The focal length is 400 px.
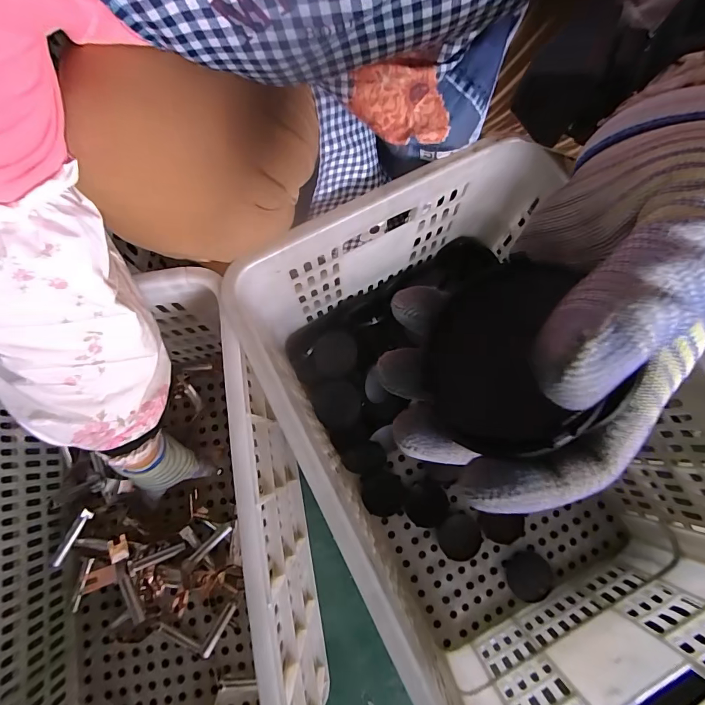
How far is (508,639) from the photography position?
50.5 centimetres

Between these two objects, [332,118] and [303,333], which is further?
[303,333]

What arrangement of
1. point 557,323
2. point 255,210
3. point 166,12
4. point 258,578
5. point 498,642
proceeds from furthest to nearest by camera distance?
point 498,642
point 258,578
point 255,210
point 166,12
point 557,323

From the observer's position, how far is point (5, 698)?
429 millimetres

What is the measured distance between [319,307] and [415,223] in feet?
0.541

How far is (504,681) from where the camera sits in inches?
17.39

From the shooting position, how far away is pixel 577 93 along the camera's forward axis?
0.559 feet

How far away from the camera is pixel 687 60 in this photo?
14.9cm

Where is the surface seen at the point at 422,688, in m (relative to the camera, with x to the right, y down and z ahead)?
(0.052, 0.248, 0.292)

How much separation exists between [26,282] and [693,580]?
2.229ft

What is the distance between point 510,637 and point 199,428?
0.506 m

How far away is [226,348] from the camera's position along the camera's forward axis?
13.92 inches

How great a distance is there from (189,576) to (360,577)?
31.8cm

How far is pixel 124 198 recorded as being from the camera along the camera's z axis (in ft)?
0.759

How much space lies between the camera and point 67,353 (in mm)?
274

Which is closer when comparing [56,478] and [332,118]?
[332,118]

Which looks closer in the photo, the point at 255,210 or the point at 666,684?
the point at 255,210

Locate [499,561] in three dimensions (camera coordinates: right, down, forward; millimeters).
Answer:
(206, 293, 556)

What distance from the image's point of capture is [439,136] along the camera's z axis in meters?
0.332

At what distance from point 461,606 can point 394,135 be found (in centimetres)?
58.1

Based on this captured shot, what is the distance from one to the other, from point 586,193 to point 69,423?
1.253 ft

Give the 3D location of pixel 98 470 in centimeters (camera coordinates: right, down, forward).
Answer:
(-34.5, 16.1, 53.8)

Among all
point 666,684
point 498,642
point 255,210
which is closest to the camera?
point 255,210
